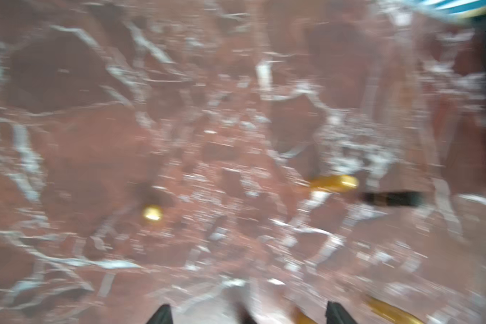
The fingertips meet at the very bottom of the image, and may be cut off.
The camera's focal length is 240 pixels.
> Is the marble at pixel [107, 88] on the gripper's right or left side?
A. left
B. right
A. left
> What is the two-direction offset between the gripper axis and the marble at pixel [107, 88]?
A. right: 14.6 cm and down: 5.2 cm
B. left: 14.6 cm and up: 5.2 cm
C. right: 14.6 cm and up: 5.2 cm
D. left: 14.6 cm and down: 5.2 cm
B. left: 14.6 cm and up: 5.2 cm
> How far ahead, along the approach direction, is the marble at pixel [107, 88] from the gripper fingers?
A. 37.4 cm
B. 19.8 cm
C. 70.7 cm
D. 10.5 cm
B. 19.8 cm
